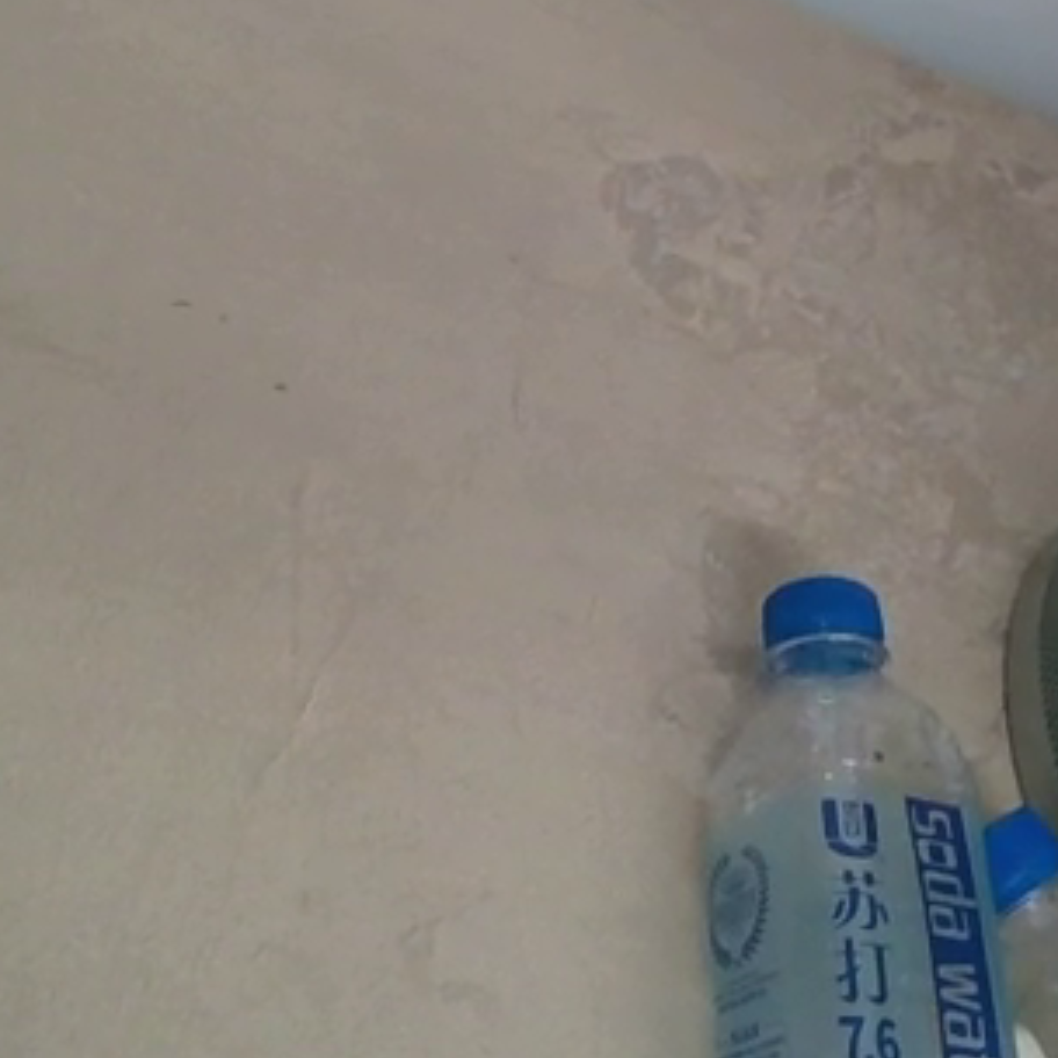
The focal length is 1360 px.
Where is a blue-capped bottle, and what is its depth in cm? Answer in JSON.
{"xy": [864, 1042], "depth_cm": 27.9}
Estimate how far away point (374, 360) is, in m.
0.386
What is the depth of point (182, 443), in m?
0.346
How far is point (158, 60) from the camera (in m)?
0.409
